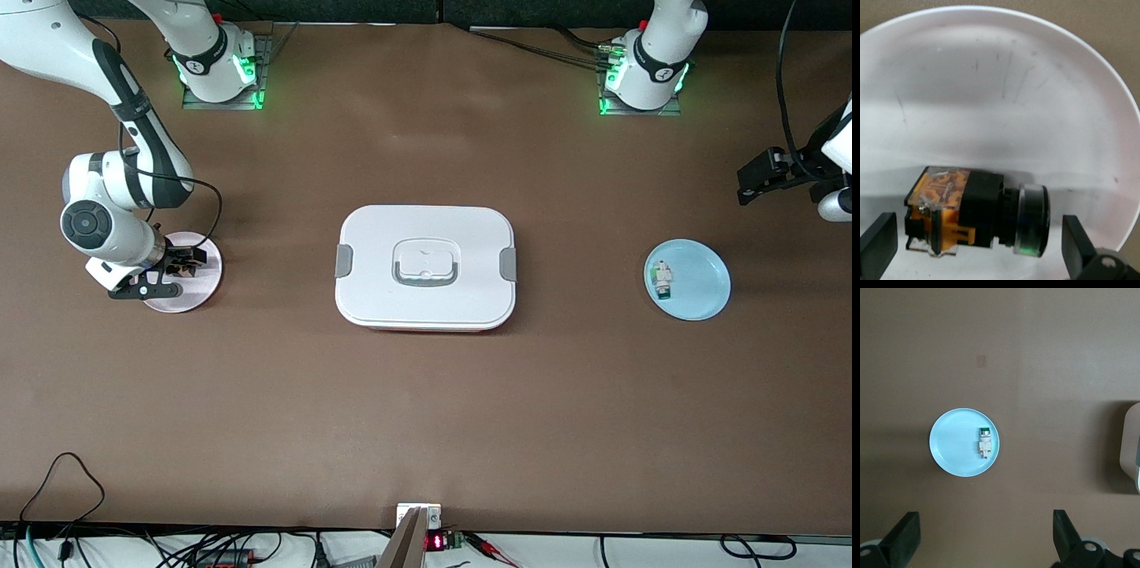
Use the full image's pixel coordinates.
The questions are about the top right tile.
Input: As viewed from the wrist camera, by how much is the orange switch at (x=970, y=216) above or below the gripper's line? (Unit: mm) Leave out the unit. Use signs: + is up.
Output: 20
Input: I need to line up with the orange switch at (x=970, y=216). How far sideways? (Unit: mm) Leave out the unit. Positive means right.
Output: -3
